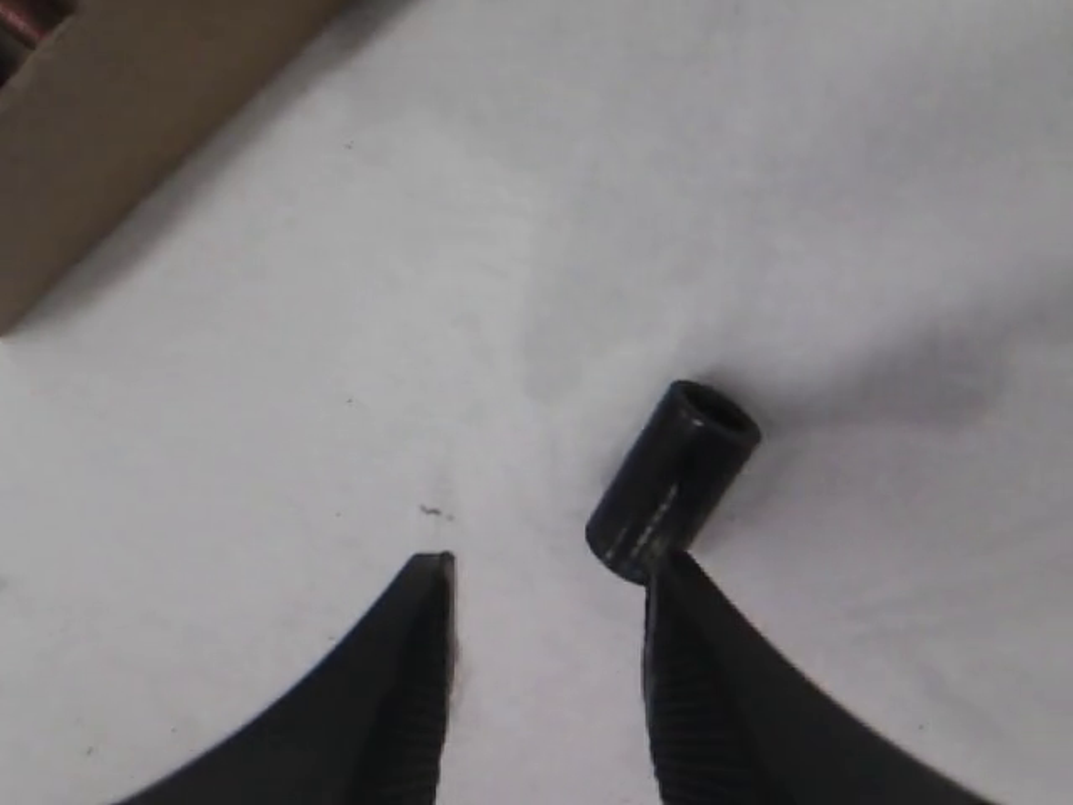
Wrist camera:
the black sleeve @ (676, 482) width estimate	1.8 centimetres
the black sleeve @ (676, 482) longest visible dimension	3.7 centimetres
